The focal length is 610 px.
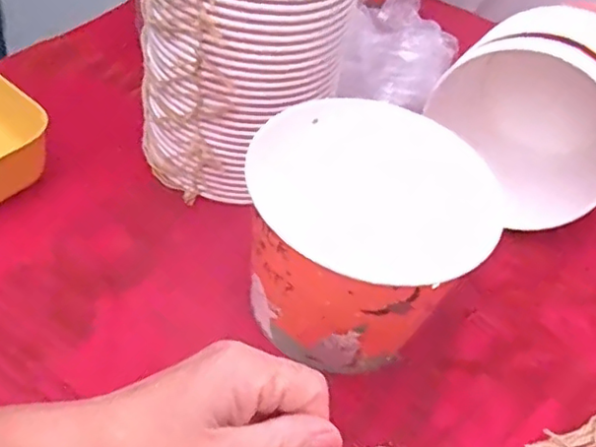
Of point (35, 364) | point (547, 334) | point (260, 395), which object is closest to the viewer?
point (260, 395)

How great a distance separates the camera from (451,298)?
532 mm

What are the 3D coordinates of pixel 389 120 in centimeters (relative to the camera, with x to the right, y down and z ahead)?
(6.6, -7.5, 44.5)

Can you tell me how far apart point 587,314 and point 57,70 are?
56.1 cm

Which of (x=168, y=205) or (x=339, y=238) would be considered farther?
(x=168, y=205)

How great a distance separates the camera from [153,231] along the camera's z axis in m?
0.500

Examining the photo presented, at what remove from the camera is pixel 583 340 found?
0.523 meters

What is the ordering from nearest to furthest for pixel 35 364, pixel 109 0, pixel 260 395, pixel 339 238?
pixel 260 395 < pixel 339 238 < pixel 35 364 < pixel 109 0

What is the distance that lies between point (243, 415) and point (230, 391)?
0.014m

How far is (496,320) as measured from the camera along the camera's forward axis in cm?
52.7

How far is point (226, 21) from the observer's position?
414 mm

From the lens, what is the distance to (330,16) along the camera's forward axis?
0.454 metres

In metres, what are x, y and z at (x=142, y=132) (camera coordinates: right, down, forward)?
(-0.149, -0.087, 0.578)

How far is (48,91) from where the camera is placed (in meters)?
0.590

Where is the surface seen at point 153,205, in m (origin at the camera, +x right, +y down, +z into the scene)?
(-0.124, -0.016, 0.519)

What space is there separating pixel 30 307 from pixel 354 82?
0.350 metres

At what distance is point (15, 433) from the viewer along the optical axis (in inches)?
10.72

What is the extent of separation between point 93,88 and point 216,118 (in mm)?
203

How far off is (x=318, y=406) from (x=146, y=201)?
0.972 ft

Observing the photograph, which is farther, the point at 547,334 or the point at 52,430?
the point at 547,334

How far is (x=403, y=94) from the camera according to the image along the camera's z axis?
1.893ft

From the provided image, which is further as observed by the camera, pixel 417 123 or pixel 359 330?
pixel 417 123

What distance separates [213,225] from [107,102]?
0.185 meters
